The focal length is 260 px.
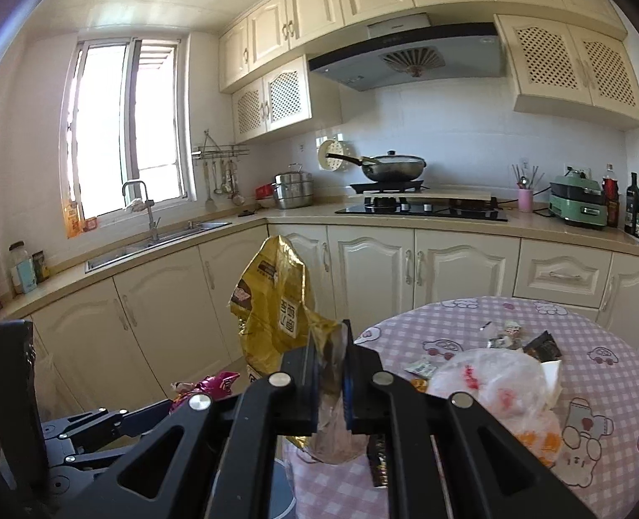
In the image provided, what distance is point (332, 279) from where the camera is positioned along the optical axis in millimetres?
1264

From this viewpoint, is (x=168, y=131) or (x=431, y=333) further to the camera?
(x=168, y=131)

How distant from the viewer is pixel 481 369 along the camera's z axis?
194 mm

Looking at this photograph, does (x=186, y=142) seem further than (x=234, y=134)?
No

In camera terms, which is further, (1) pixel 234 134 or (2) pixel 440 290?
(1) pixel 234 134

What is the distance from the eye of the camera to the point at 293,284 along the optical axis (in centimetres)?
16.2

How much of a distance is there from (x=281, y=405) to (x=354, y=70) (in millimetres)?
1438

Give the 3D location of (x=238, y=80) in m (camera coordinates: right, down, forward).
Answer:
(-0.587, -1.277, 1.447)

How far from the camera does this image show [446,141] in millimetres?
1213

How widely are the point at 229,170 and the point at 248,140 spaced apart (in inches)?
10.58

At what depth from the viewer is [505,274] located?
0.748 m

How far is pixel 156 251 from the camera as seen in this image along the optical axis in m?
0.930

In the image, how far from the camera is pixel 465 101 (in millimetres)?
1058

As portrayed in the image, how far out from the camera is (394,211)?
1.070 metres

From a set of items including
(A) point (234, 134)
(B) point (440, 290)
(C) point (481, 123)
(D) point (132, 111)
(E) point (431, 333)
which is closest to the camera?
(E) point (431, 333)

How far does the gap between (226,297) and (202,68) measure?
172.1cm

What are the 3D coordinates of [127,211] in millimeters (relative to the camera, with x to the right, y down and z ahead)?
(-1220, -307, 1277)

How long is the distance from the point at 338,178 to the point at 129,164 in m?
1.449

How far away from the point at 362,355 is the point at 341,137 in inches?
68.96

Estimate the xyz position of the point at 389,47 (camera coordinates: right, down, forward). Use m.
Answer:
(0.289, -0.912, 0.790)

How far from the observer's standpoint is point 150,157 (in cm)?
143.8

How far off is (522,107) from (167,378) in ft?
7.190

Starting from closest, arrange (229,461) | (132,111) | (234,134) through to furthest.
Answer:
1. (229,461)
2. (132,111)
3. (234,134)
